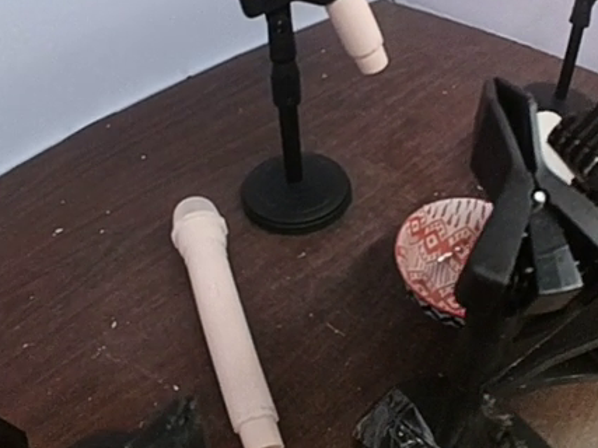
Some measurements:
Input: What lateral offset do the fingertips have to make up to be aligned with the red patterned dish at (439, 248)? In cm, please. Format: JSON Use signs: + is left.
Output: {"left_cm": -8.5}
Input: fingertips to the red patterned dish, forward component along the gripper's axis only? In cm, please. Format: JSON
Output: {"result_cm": 26.6}
